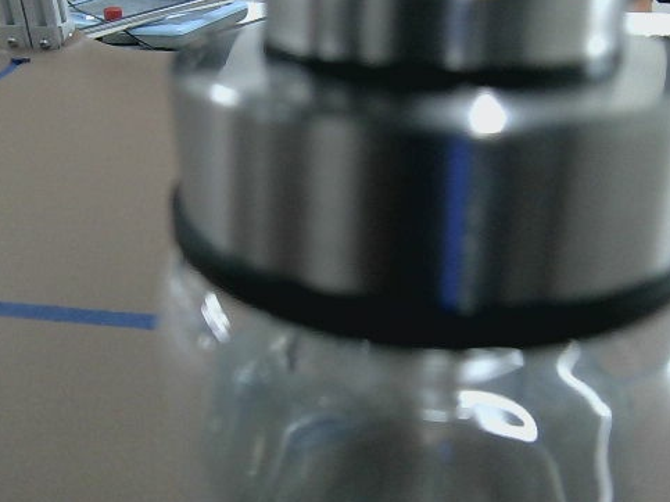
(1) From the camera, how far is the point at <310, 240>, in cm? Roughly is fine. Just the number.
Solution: 33
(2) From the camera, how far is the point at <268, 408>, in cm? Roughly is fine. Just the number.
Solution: 25
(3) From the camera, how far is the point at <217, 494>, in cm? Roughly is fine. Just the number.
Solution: 22
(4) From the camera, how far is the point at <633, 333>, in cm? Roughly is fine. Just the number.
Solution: 28
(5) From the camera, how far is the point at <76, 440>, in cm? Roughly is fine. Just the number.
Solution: 23
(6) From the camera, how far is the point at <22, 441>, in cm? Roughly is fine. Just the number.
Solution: 23
